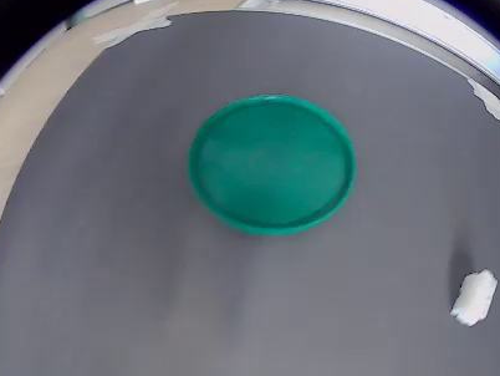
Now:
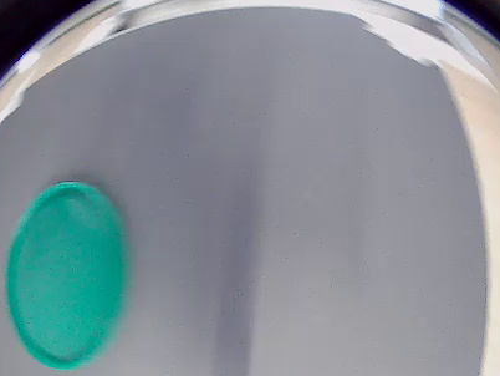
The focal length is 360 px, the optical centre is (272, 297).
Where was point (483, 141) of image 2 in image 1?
out of view
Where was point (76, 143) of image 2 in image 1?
[281, 79]
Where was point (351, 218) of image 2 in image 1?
[470, 190]
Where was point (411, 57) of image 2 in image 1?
[487, 111]
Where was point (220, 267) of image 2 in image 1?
[410, 193]
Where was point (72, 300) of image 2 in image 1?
[288, 185]
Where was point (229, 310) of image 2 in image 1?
[416, 220]
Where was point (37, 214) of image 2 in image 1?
[240, 114]
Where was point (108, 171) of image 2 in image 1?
[323, 109]
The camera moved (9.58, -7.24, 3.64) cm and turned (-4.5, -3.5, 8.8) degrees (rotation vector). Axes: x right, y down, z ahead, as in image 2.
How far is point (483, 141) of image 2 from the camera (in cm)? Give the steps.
In image 1: out of view, so can't triangulate
Depth by eye ≈ 12.5 cm
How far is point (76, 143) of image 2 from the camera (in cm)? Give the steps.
In image 1: (281, 79)
Lens distortion: too large to triangulate
Depth by eye ≈ 13.2 cm
